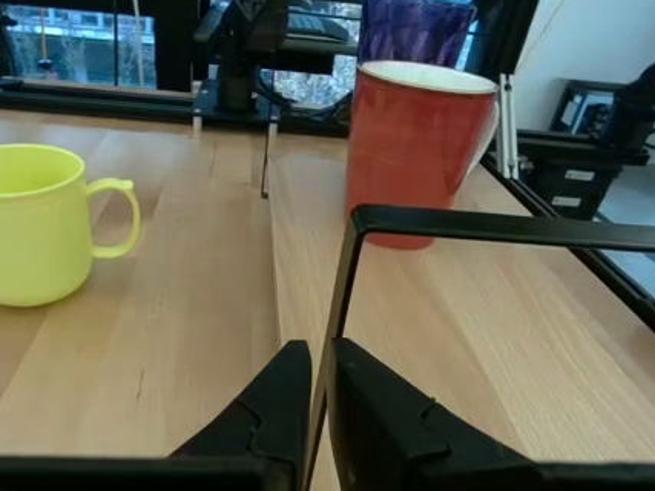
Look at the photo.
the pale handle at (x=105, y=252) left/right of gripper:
Left
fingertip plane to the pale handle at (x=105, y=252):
0.28 m
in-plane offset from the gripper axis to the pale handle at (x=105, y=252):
Left by 0.15 m and down by 0.06 m
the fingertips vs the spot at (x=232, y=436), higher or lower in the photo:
Higher
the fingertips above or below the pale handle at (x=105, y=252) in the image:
Below
